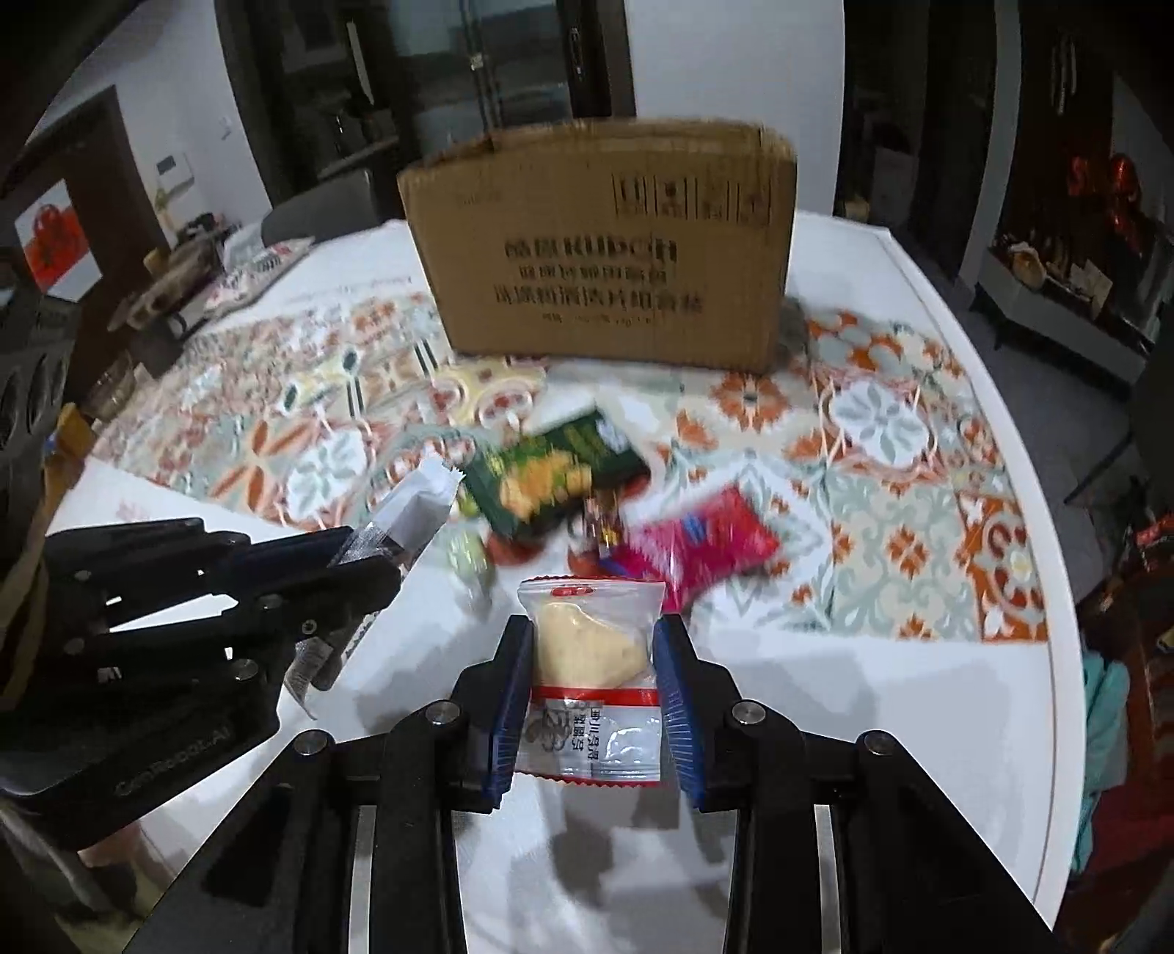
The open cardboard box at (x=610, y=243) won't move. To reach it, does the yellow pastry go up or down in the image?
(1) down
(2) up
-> (2) up
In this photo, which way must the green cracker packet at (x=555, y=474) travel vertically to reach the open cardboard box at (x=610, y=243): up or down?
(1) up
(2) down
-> (1) up
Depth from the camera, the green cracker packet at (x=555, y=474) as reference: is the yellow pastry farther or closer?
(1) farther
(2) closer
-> (2) closer
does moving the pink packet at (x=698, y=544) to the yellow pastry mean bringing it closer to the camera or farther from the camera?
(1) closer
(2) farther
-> (1) closer
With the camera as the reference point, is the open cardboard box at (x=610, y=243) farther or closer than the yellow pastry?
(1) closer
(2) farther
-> (2) farther
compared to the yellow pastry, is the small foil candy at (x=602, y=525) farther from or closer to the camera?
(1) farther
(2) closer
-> (1) farther
